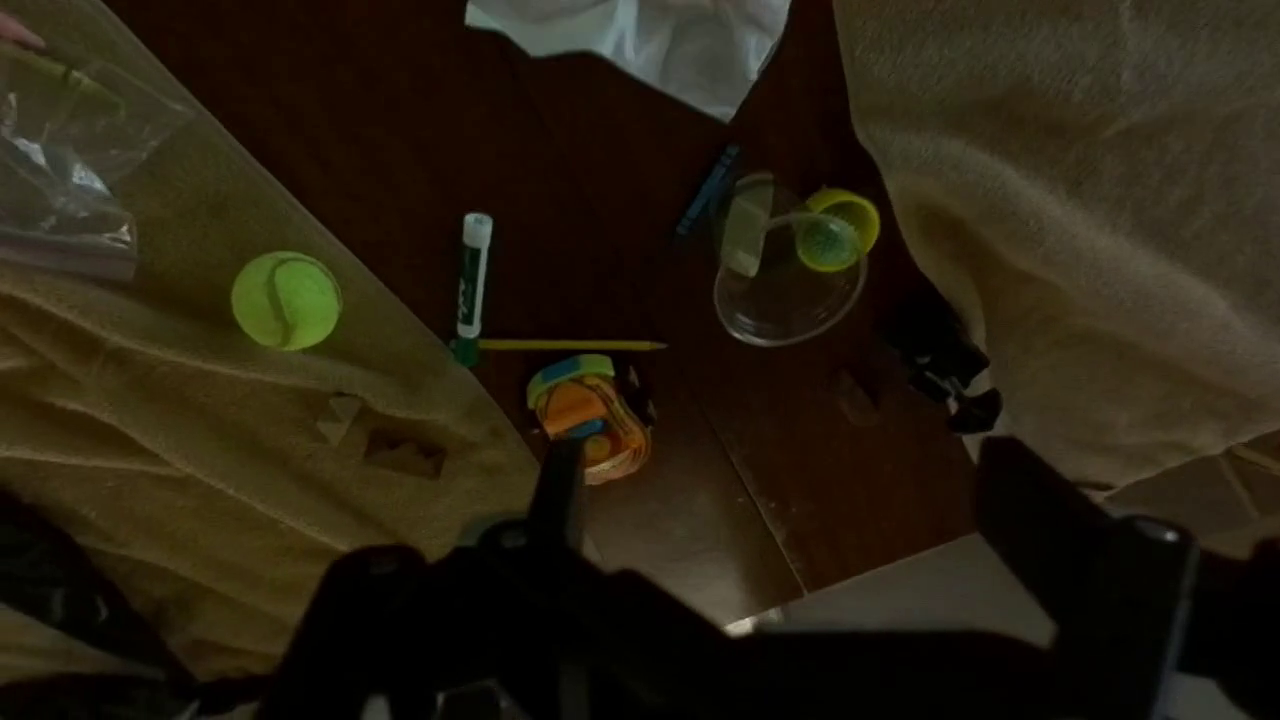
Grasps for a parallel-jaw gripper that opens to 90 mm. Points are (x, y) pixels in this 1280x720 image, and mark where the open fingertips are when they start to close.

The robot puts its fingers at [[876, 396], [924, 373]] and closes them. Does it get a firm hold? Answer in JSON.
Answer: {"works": false, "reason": "misses"}

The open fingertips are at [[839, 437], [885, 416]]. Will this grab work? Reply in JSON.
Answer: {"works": false, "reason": "misses"}

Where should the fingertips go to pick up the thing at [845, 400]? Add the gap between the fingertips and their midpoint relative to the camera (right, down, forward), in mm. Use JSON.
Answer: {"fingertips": [[829, 407], [873, 380]], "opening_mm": 47, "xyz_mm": [188, 27, 669]}

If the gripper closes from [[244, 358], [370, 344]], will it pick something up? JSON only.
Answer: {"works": false, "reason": "misses"}

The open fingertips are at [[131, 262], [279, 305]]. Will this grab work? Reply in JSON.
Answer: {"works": false, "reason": "finger_hits_object"}

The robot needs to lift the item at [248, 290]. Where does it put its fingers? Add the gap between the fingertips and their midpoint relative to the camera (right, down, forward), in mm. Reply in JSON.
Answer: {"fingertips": [[218, 273], [356, 314]], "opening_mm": 83, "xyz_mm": [-229, -45, 473]}

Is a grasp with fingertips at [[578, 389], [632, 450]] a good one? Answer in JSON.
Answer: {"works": false, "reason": "finger_hits_object"}

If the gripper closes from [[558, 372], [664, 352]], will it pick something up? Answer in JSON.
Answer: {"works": false, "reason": "finger_hits_object"}

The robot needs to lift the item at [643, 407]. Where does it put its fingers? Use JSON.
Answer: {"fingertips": [[566, 436], [648, 391]]}

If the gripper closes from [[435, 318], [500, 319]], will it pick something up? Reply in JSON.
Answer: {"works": true}

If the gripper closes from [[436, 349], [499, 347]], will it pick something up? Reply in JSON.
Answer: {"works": false, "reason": "off_balance"}

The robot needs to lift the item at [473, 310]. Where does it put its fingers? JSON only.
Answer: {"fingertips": [[443, 289], [496, 294]]}

